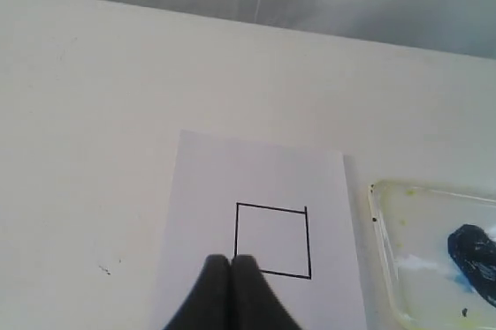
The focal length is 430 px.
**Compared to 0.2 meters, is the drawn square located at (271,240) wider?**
nope

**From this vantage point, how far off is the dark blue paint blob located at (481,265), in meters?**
0.492

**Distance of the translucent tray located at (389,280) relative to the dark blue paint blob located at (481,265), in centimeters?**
11.4

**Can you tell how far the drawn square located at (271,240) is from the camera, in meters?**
0.474

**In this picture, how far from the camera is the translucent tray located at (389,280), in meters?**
0.467

